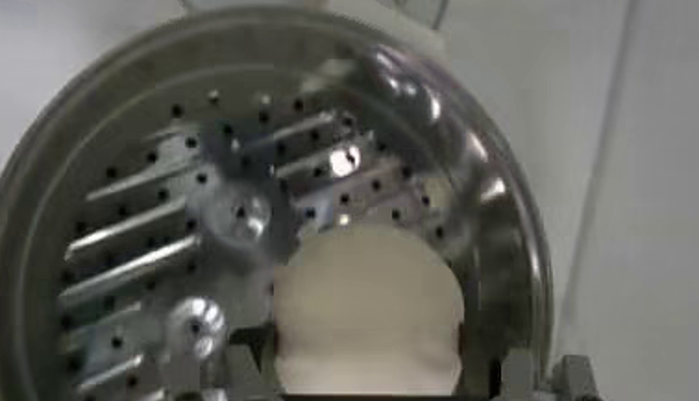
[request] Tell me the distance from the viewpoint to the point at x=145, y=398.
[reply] 340mm
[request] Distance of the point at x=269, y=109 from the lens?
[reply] 387mm
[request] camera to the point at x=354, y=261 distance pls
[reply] 238mm
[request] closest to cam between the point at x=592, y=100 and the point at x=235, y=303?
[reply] The point at x=235, y=303
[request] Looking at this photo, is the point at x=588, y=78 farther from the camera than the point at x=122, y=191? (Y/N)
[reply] Y
